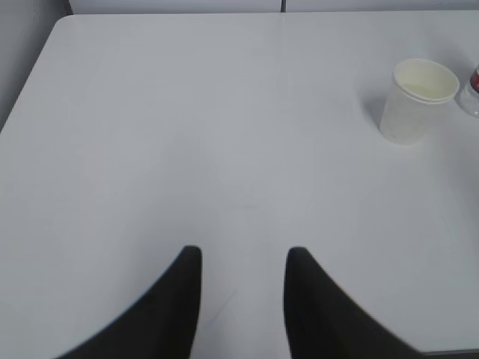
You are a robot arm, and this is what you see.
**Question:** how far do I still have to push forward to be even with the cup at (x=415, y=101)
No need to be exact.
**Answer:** 30 centimetres

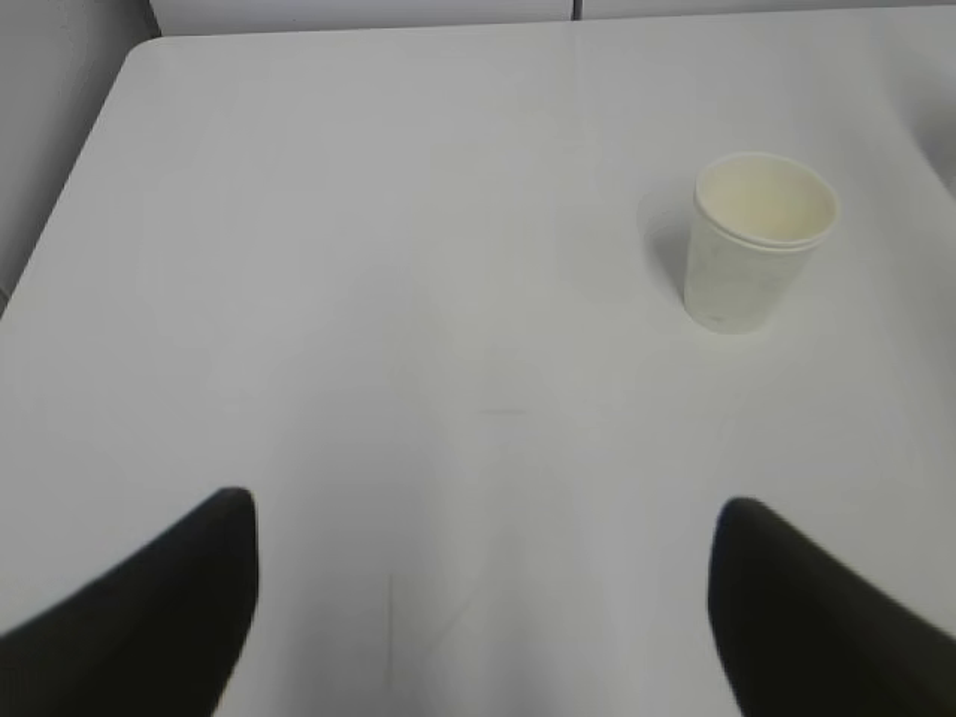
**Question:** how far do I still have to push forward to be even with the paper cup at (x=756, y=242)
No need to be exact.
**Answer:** 25 centimetres

